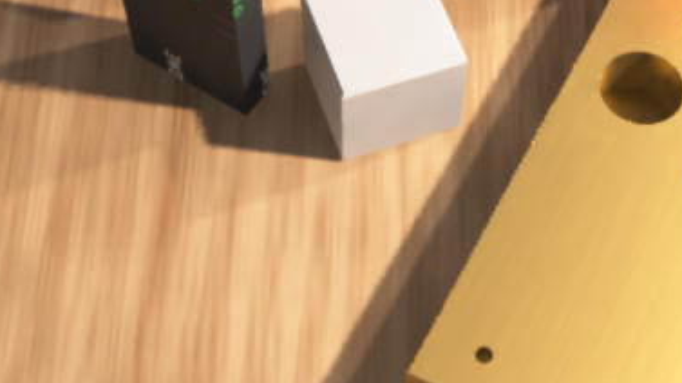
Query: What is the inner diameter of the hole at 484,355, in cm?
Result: 0.6 cm.
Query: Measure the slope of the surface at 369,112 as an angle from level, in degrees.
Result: 90 deg.
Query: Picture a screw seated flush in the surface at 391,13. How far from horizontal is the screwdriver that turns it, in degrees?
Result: 90 deg.
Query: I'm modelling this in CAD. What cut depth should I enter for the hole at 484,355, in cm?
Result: 0.7 cm.
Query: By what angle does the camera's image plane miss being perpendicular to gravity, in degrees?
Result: 28 deg.
